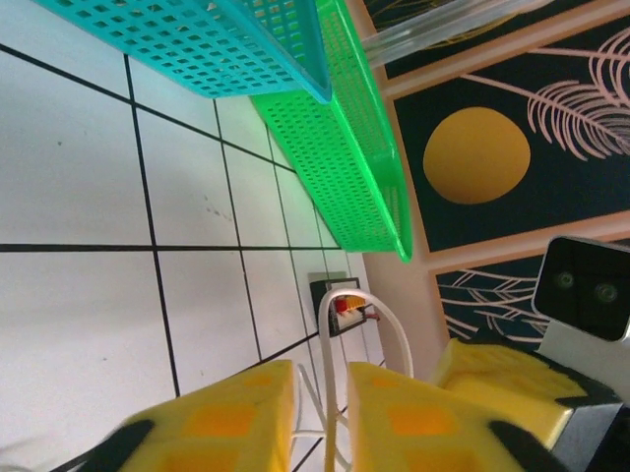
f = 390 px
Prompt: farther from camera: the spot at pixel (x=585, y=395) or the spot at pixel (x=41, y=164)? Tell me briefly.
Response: The spot at pixel (x=41, y=164) lies farther out.

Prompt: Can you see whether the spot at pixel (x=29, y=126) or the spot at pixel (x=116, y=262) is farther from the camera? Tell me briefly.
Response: The spot at pixel (x=116, y=262) is deeper.

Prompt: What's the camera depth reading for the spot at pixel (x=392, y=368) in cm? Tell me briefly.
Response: Close to 69.9 cm.

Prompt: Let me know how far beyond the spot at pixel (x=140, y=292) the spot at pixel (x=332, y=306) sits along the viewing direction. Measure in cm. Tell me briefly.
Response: The spot at pixel (x=332, y=306) is 22.8 cm farther back.

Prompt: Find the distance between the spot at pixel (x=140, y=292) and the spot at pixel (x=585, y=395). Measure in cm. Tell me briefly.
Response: approx 22.3 cm

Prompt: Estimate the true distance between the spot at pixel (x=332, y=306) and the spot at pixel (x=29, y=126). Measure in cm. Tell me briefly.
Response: Roughly 34.1 cm in a straight line.

